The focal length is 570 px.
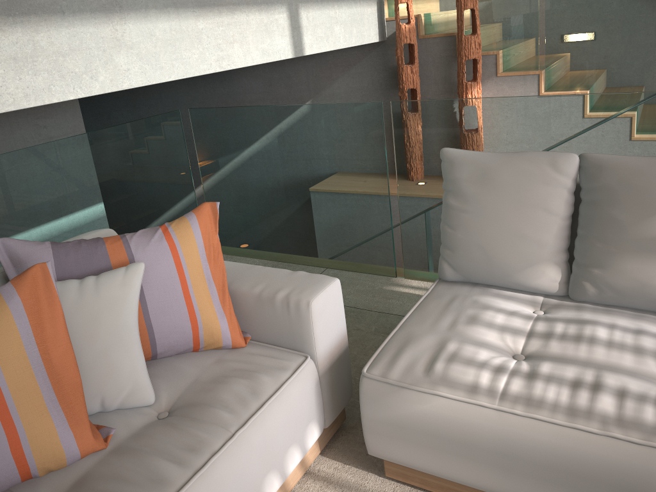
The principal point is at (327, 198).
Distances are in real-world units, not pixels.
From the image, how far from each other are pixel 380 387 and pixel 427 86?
11.9 ft

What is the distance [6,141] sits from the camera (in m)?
3.78

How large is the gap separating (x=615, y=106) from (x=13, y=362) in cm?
231

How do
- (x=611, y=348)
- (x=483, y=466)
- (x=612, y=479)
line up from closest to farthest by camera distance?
(x=612, y=479), (x=483, y=466), (x=611, y=348)

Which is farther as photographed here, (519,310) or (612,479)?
(519,310)

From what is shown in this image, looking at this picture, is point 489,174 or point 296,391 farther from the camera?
point 489,174

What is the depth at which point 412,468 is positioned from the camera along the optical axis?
5.45ft

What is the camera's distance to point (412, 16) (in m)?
4.57

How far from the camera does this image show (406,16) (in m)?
4.74

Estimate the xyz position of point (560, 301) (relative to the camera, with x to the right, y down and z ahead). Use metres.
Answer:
(0.80, 0.35, 1.94)

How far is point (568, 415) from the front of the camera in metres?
1.39

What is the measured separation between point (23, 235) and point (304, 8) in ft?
7.26

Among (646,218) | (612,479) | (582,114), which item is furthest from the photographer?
(582,114)

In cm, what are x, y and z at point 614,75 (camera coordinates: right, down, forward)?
(212, -91, 419)

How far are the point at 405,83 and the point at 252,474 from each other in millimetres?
3716

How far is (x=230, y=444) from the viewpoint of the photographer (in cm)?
145

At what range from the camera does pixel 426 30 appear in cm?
478

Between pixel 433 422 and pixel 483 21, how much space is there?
12.2ft

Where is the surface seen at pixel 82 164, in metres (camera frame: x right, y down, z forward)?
(-1.29, -0.18, 2.97)

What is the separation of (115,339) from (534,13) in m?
3.94

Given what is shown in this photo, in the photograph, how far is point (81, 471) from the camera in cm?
139

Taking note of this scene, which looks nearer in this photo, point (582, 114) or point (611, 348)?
point (611, 348)

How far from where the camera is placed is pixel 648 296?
69.4 inches
